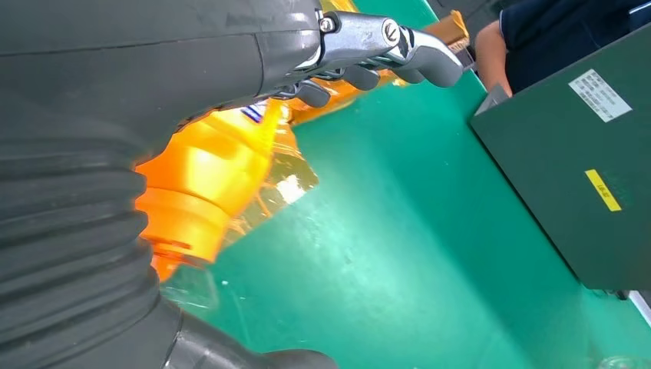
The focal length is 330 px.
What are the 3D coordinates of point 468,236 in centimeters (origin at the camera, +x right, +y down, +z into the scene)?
(15.4, 5.3, 35.7)

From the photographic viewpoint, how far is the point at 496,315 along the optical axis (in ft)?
1.12

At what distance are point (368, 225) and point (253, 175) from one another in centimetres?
13.3

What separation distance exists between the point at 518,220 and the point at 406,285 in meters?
0.25

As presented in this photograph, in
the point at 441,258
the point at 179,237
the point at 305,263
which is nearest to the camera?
the point at 179,237

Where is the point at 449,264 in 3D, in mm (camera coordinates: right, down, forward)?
(120, 75, 320)

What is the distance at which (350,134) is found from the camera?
0.951 feet

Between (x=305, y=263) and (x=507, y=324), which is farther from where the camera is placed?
(x=507, y=324)

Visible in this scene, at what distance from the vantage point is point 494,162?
0.45m

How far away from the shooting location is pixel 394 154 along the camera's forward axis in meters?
0.32

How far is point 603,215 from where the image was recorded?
1.260 ft

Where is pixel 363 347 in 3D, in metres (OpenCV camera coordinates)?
(0.026, 0.111, 0.229)

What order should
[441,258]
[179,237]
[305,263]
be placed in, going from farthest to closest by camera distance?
1. [441,258]
2. [305,263]
3. [179,237]

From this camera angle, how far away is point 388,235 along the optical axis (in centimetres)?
28.0

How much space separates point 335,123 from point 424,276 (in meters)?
0.15

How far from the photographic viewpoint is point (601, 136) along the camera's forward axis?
1.124 ft

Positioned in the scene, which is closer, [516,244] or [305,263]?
[305,263]

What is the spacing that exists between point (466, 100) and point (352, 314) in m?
0.36

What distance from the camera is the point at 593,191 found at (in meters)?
0.38

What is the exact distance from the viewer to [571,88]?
339mm

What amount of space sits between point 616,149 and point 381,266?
28.5 cm

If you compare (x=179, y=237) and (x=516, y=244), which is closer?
(x=179, y=237)

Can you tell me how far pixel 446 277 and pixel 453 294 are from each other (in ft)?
0.05
